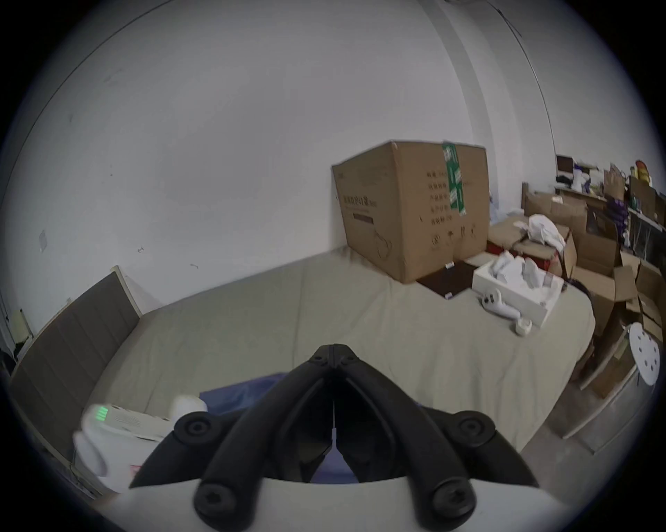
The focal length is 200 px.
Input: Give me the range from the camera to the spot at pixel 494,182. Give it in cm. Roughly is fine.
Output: 131 cm
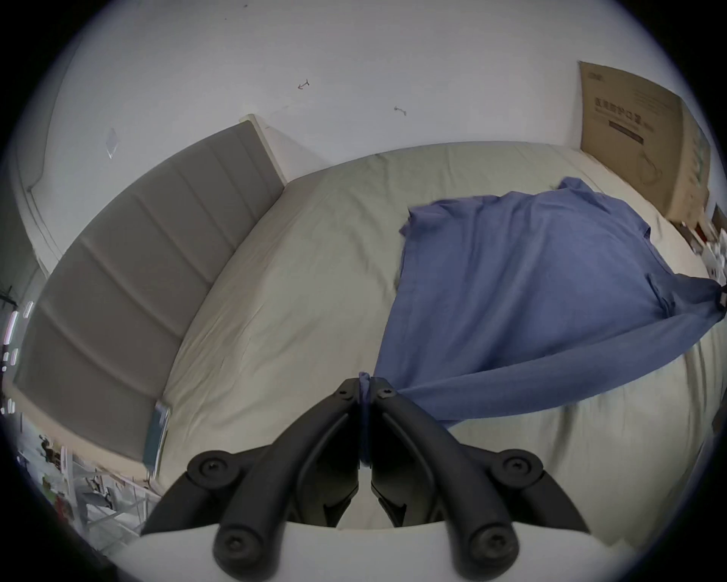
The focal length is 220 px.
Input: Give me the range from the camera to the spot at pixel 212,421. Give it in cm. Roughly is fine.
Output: 23 cm
